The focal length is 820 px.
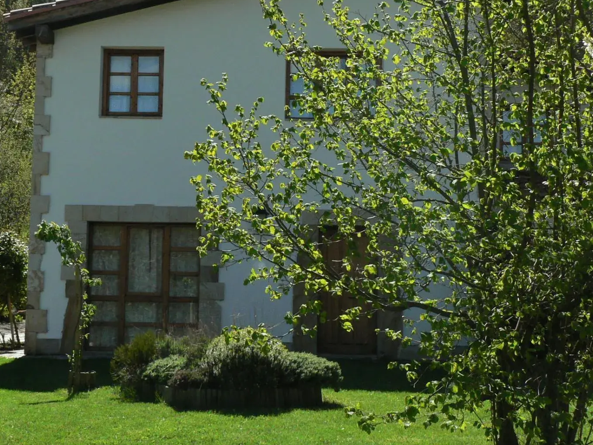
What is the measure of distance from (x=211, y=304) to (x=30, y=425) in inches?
211

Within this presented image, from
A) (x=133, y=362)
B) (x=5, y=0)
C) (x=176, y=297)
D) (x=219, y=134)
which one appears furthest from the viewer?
(x=5, y=0)

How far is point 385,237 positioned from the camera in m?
7.49

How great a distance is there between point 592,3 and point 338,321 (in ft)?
30.1

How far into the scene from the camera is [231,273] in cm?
1268

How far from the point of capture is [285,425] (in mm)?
7503

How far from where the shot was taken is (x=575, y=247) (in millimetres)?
3910

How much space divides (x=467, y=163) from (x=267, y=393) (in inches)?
192

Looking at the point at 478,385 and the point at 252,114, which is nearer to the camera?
the point at 478,385

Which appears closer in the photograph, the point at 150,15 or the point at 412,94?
the point at 412,94

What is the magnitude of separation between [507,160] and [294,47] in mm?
1560

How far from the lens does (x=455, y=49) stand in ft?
16.0

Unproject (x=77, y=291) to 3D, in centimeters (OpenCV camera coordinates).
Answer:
(-265, 84, 999)

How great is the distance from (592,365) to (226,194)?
2.23 m

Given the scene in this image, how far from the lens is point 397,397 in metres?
9.21

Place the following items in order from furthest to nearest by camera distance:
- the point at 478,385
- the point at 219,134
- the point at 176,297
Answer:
the point at 176,297 > the point at 219,134 > the point at 478,385

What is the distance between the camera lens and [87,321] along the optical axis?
32.4 feet

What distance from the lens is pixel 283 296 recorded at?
12700mm

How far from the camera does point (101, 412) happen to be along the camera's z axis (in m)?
8.11

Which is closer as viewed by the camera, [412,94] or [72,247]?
[412,94]

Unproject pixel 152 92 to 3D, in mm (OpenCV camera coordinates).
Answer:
(-2284, -2072, 13073)

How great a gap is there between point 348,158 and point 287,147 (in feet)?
3.54

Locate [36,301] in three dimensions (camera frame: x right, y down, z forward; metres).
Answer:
(-4.02, 1.22, 12.72)
